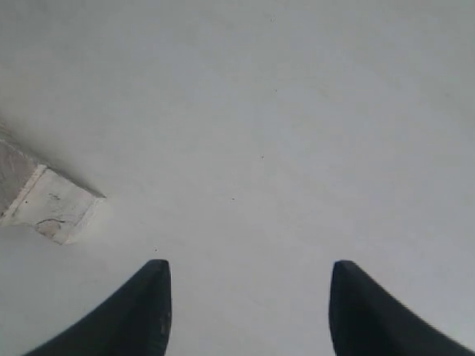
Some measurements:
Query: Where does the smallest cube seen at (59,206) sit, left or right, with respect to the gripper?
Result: left
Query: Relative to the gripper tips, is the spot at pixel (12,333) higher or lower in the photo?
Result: lower
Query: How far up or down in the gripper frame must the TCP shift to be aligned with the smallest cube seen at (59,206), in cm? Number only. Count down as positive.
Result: 4.3
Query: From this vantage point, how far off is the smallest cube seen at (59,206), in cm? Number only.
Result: 27.7
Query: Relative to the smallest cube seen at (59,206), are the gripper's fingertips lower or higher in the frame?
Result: lower
